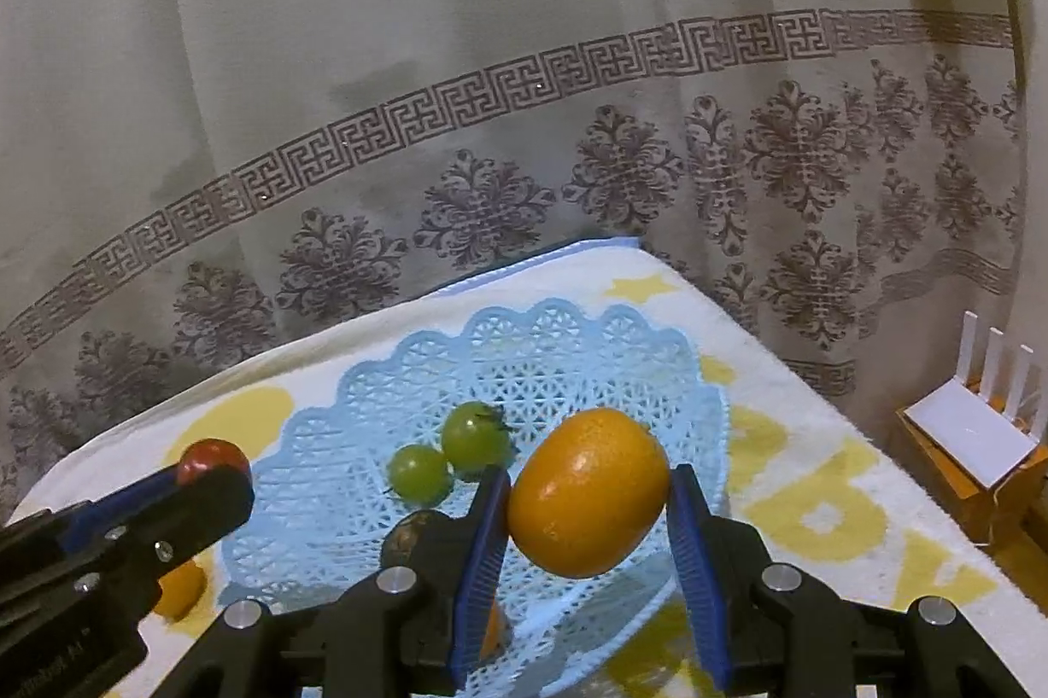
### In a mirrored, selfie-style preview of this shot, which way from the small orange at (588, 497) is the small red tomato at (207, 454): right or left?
right

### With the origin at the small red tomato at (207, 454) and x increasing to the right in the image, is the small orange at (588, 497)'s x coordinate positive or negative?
positive

